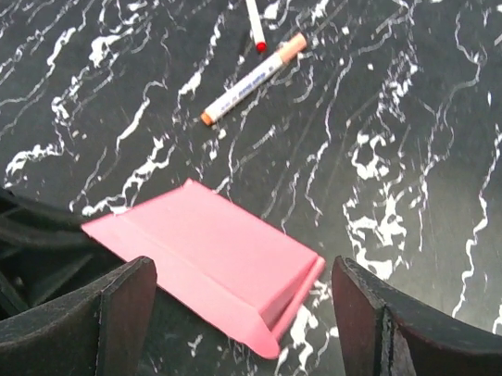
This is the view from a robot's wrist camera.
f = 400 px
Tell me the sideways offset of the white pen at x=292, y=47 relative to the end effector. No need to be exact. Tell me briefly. 4 cm to the right, roughly.
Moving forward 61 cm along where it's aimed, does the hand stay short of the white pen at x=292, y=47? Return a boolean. False
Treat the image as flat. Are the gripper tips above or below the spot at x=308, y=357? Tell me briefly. The gripper tips appear above the spot at x=308, y=357 in the image.
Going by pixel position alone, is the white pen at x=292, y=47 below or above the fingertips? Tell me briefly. In the camera image, the white pen at x=292, y=47 is above the fingertips.
